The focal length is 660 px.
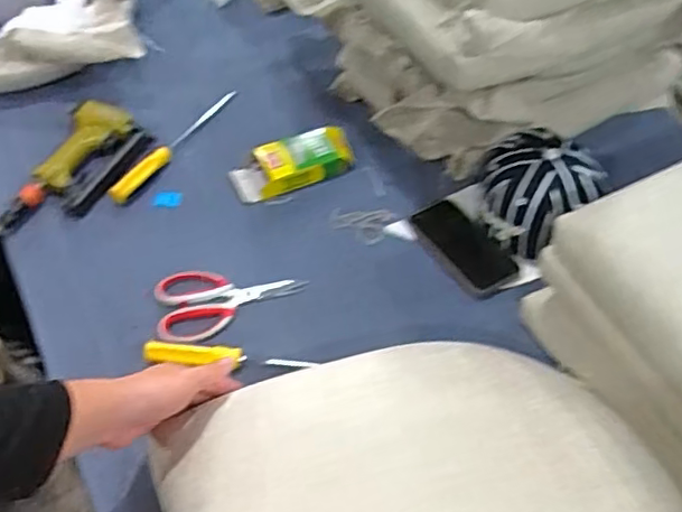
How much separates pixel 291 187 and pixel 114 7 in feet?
1.711

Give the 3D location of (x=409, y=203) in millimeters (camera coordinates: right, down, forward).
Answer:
(96, -74, 929)

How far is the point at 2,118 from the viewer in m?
1.133

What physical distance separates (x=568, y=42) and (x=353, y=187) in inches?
13.73

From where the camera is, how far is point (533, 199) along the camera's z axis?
81.4 cm

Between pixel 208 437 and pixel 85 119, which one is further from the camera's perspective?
pixel 85 119

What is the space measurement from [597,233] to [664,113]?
509 mm

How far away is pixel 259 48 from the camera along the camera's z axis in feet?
3.958

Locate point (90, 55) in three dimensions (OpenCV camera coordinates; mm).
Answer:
(-409, -327, 1073)

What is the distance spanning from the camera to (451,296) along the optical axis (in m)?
0.851

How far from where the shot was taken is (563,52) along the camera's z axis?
29.14 inches

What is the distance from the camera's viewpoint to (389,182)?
37.71 inches

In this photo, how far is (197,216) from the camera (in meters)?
0.959

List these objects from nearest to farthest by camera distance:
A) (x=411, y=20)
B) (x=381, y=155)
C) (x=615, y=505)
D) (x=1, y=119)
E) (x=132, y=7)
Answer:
1. (x=615, y=505)
2. (x=411, y=20)
3. (x=381, y=155)
4. (x=1, y=119)
5. (x=132, y=7)

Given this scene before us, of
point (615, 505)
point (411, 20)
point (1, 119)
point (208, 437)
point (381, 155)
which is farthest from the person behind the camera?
point (1, 119)

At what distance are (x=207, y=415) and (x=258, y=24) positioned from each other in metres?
0.815

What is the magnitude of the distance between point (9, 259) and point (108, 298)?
151 mm

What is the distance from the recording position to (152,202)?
3.142 feet

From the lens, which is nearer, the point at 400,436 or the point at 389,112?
the point at 400,436

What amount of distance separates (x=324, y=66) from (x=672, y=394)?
2.626 feet

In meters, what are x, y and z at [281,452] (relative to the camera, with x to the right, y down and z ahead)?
(-0.057, 0.188, 0.626)

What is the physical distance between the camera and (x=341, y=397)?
65.9cm

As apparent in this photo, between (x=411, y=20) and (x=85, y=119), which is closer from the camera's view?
(x=411, y=20)
